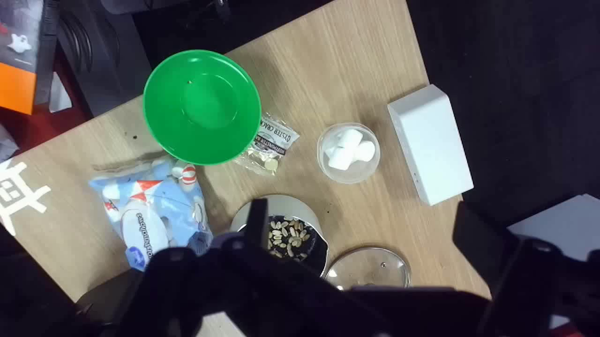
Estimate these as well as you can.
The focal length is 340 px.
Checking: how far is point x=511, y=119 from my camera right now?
144.9 centimeters
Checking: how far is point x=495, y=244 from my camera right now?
12.8 centimeters
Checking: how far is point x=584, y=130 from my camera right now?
150.5 centimeters
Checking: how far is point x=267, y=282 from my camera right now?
9.1 centimeters
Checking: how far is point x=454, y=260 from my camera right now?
68.0 centimeters
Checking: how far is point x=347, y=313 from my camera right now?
7.6 centimeters
